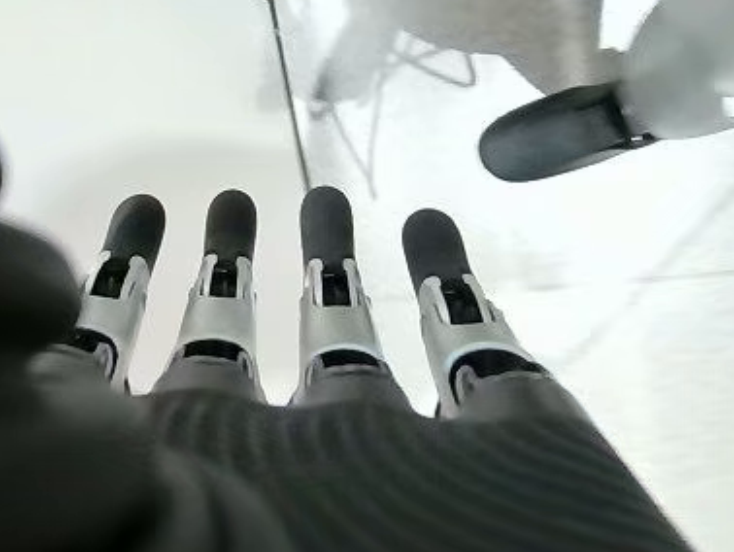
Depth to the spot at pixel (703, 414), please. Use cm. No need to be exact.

57 cm

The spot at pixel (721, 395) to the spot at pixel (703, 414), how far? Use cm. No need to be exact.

2 cm

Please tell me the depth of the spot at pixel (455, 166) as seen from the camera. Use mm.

552 mm

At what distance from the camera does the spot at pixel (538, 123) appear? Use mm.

510 mm

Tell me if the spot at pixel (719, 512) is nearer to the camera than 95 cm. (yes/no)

Yes

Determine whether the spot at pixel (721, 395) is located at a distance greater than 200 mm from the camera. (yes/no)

Yes

